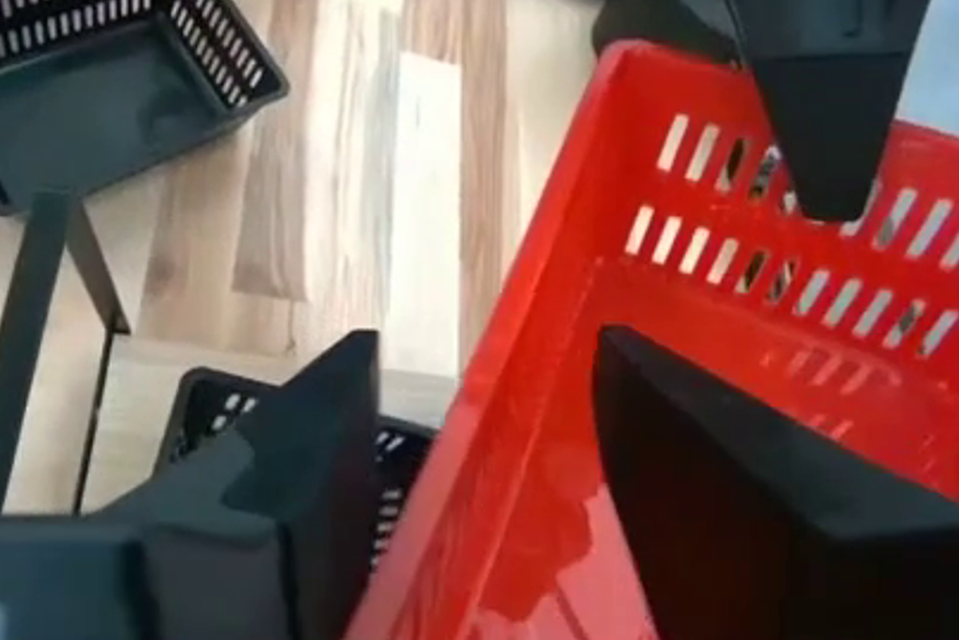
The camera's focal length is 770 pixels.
**Question:** how much to nudge the hand left or right for the black basket near (91, 63)
I need it in inches. No need to be exact. Count right as positive.
**Answer:** -7

**Question:** Along the gripper's forward direction, how far do the fingertips have left to the black basket near (91, 63), in inches? No need to be exact.
**Answer:** 13

**Question:** How far away from the viewer does the red basket near (948, 329) sit, in inches? No need to be exact.
**Answer:** 7

**Question:** Relative to the hand, does the red basket near (948, 329) fall on the left or right?
**Answer:** right

